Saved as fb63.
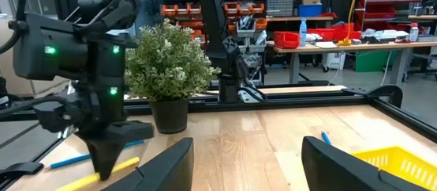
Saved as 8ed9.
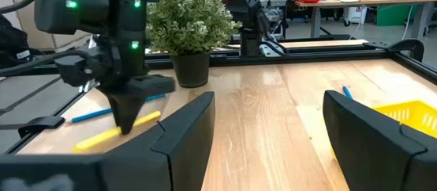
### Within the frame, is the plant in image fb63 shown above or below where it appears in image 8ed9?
below

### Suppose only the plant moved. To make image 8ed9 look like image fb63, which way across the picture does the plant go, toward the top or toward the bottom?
toward the bottom

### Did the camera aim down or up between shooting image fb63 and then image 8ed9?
down

